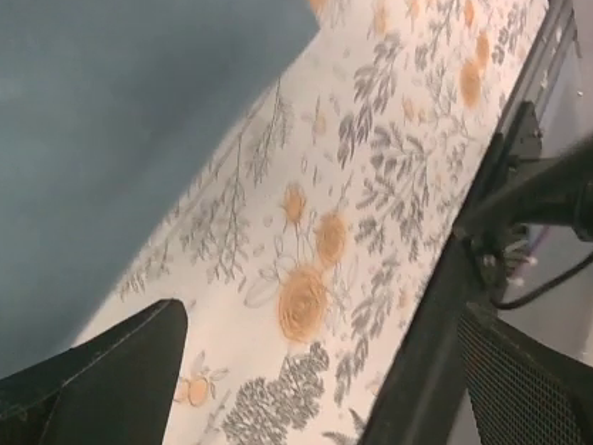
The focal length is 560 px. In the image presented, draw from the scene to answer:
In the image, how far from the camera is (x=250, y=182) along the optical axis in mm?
265

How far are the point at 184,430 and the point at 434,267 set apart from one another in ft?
0.795

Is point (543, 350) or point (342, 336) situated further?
point (342, 336)

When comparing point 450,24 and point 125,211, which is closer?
point 125,211

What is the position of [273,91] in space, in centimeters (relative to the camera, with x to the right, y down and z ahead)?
(-1.1, -6.3, 27.4)

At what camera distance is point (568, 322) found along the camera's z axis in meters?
0.763

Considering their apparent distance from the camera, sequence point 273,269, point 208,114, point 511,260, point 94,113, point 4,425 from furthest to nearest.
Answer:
point 511,260
point 273,269
point 208,114
point 94,113
point 4,425

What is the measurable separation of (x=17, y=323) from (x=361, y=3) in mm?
254

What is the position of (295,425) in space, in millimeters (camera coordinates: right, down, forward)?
(-1, 111, 300)

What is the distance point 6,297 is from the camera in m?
0.173

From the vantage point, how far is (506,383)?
0.104m

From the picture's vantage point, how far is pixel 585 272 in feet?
2.698

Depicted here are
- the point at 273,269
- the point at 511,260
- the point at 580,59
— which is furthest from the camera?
the point at 580,59

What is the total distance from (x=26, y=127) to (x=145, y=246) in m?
0.064

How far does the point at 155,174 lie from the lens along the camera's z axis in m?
0.217

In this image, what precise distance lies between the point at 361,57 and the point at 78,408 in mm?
284

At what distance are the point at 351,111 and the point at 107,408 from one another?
0.840 ft

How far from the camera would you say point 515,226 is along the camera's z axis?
1.731 feet

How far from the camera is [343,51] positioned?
0.317 meters

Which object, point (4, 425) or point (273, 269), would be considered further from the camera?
point (273, 269)

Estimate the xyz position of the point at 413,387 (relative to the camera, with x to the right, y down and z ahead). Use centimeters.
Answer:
(8.6, 12.2, 40.4)

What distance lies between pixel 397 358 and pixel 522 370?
0.297 meters

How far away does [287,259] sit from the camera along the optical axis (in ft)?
0.947
